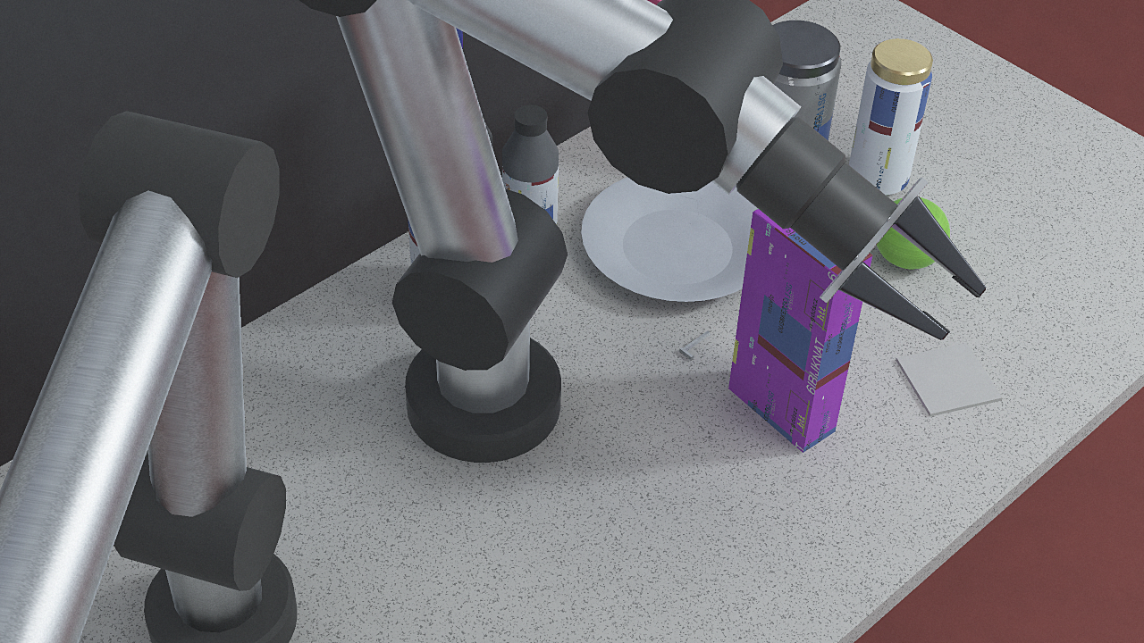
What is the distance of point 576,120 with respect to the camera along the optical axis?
7.426ft

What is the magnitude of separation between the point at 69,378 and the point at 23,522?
0.092 meters

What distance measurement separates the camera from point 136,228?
97.5 cm

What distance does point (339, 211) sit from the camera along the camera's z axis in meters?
2.017

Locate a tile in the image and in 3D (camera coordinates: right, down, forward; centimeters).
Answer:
(948, 379), at (33.6, 5.2, 147.3)

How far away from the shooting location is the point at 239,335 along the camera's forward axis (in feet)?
3.600

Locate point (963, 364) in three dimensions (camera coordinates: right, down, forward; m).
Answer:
(0.353, 0.039, 1.487)

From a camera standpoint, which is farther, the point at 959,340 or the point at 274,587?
the point at 959,340

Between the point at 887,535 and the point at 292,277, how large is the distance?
0.928 meters

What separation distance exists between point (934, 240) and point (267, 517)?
507mm

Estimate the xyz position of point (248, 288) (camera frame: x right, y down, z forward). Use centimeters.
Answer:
(-38.7, -4.0, 197.8)

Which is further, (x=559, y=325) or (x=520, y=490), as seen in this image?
(x=559, y=325)

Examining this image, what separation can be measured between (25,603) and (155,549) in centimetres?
32.0

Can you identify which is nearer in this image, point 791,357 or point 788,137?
point 788,137

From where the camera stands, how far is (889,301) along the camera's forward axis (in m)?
1.131

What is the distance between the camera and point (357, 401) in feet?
4.736

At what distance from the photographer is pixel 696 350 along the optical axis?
149.7 centimetres

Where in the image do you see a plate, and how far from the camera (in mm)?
(669,240), 1592 mm

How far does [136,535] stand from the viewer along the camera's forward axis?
3.782ft
